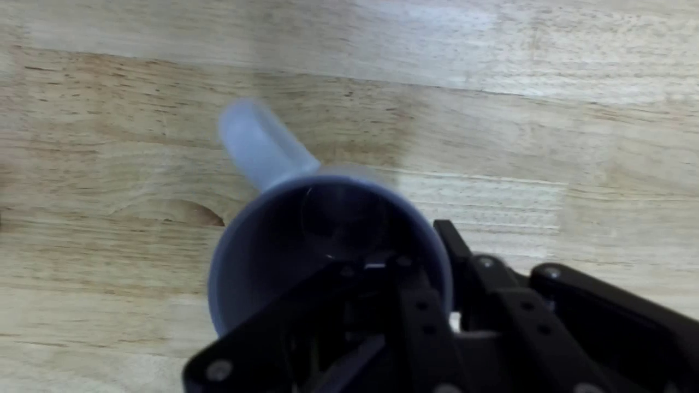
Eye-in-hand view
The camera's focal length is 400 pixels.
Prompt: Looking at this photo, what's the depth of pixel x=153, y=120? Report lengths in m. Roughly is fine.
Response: 0.25 m

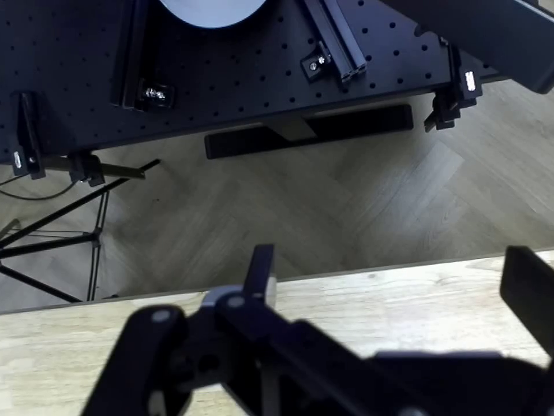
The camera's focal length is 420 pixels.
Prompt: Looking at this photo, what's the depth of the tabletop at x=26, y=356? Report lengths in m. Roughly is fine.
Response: 0.64 m

